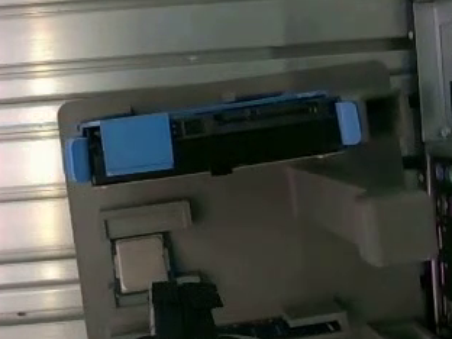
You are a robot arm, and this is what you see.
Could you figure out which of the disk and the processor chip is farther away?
The processor chip

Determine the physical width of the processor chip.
~33 mm

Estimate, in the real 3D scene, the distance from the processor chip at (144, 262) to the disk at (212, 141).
~162 mm

